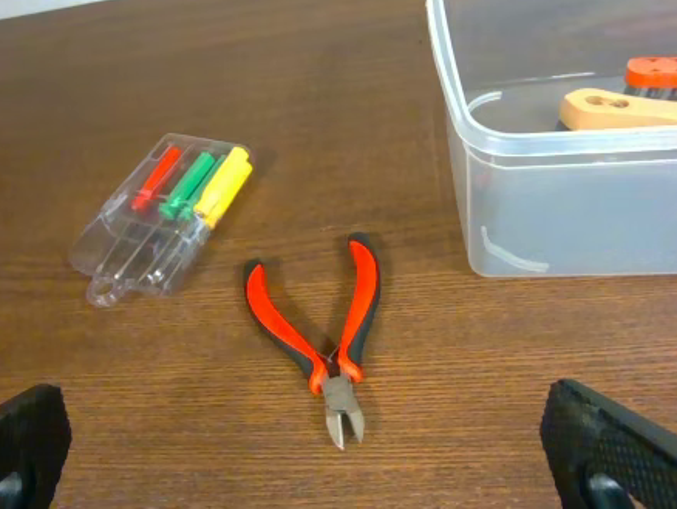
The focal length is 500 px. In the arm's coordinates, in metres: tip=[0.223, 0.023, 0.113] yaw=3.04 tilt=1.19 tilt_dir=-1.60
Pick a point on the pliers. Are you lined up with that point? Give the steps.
Pliers: at (329, 384)
Going straight down, the gripper lands: below the picture
Gap right in the picture ~ -0.011 m
Gap up in the picture ~ 0.058 m
Picture right, in the arm's axes = (cos(yaw), sin(yaw)) = (cos(3.04), sin(3.04)) = (-0.995, 0.101)
Picture up, in the arm's axes = (-sin(yaw), cos(yaw)) = (-0.101, -0.995)
Move = gap right * picture right + gap up * picture up = -0.011 * (-0.995, 0.101) + 0.058 * (-0.101, -0.995) = (0.005, -0.059) m
New position = tip + move = (0.223, 0.023) + (0.005, -0.059) = (0.228, -0.036) m
Distance to move = sqrt(0.005**2 + (-0.059)**2) = 0.059 m
Lined up (within 0.02 m)? 0.059 >= 0.02, so no
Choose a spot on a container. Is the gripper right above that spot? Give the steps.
Container: at (670, 198)
Going straight down, the gripper lands: below the picture
Gap right in the picture ~ 0.129 m
Gap up in the picture ~ 0.099 m
Picture right, in the arm's axes = (cos(yaw), sin(yaw)) = (cos(3.04), sin(3.04)) = (-0.995, 0.101)
Picture up, in the arm's axes = (-sin(yaw), cos(yaw)) = (-0.101, -0.995)
Move = gap right * picture right + gap up * picture up = 0.129 * (-0.995, 0.101) + 0.099 * (-0.101, -0.995) = (-0.138, -0.085) m
New position = tip + move = (0.223, 0.023) + (-0.138, -0.085) = (0.085, -0.062) m
Distance to move = sqrt((-0.138)**2 + (-0.085)**2) = 0.162 m
Lined up (within 0.02 m)? 0.162 >= 0.02, so no
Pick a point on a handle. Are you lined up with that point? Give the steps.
Handle: at (278, 328)
Going straight down, the gripper lands: below the picture
Gap right in the picture ~ -0.035 m
Gap up in the picture ~ 0.087 m
Picture right, in the arm's axes = (cos(yaw), sin(yaw)) = (cos(3.04), sin(3.04)) = (-0.995, 0.101)
Picture up, in the arm's axes = (-sin(yaw), cos(yaw)) = (-0.101, -0.995)
Move = gap right * picture right + gap up * picture up = -0.035 * (-0.995, 0.101) + 0.087 * (-0.101, -0.995) = (0.026, -0.090) m
New position = tip + move = (0.223, 0.023) + (0.026, -0.090) = (0.249, -0.067) m
Distance to move = sqrt(0.026**2 + (-0.090)**2) = 0.094 m
Lined up (within 0.02 m)? 0.094 >= 0.02, so no
